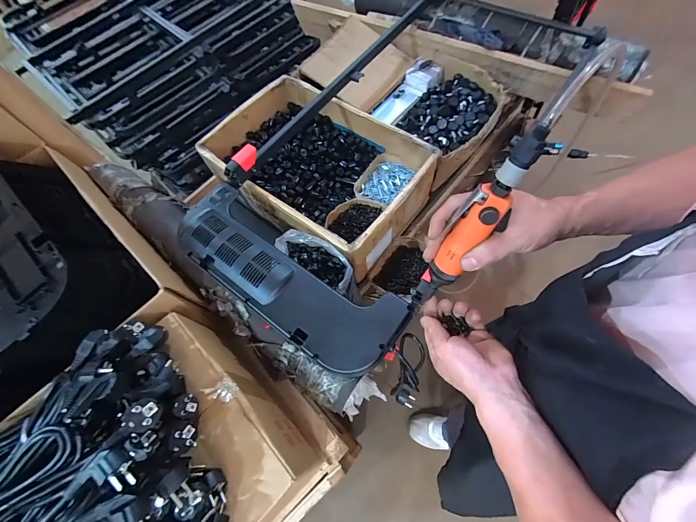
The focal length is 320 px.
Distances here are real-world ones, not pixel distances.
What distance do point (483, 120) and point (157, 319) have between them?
0.870 meters

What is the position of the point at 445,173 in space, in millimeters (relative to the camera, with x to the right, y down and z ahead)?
(262, -236, 868)

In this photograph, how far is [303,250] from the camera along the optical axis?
2.260 ft

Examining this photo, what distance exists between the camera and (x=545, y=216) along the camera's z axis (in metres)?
0.357

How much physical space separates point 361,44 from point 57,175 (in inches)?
35.00

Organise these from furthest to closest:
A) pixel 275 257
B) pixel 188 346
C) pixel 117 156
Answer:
pixel 117 156
pixel 275 257
pixel 188 346

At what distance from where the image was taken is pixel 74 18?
1.837 meters

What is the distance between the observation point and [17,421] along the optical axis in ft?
1.526

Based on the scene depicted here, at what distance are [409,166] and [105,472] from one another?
0.810 metres

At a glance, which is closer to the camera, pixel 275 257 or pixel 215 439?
pixel 215 439

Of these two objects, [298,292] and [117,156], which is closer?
[298,292]

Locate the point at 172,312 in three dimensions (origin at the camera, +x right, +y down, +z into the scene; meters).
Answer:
(-0.303, 0.089, 0.557)

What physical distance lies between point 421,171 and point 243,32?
4.593ft

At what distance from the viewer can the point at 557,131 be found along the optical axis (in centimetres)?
95.9

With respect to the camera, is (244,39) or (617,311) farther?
(244,39)

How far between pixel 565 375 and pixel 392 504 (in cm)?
108.3

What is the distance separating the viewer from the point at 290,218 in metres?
0.724

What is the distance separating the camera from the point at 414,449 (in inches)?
47.44

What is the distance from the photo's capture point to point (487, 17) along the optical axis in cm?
90.9

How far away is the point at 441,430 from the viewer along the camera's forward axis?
1161 mm

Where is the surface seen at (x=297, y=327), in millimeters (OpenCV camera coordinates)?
(-85, 111, 541)

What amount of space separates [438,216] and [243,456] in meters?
0.424

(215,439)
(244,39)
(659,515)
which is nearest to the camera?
(659,515)
